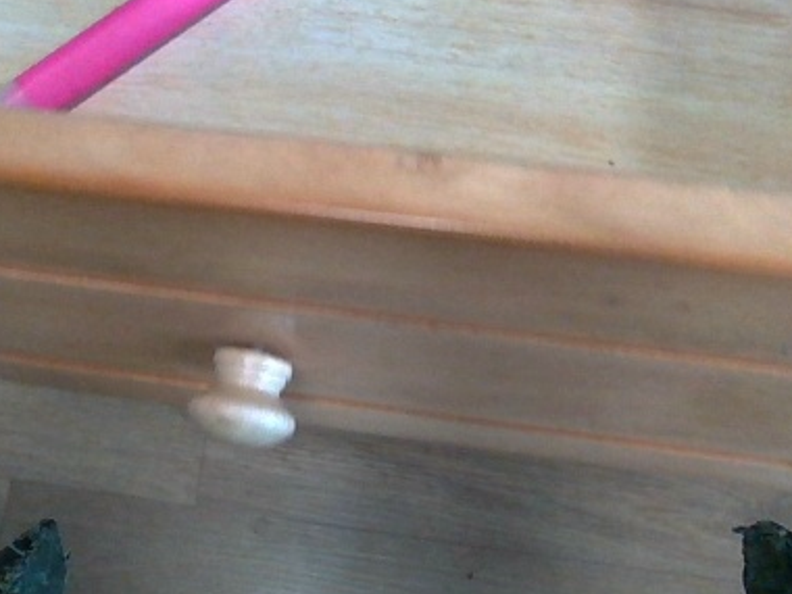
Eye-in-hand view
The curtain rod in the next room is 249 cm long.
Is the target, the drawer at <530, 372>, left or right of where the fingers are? right
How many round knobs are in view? There is one round knob.
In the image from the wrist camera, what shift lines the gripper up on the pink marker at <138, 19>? 6.7 cm to the left; 3.2 cm up
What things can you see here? A wooden drawer front with a knob, a pink stick-like object, a wooden top, a floor and dark gripper tips
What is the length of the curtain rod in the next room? 249 cm
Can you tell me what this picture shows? It shows a slightly blurry view looking down at a piece of wooden furniture with a pale knob on its front, a bright pink object lying on top, and dark gripper tips at the bottom corners.
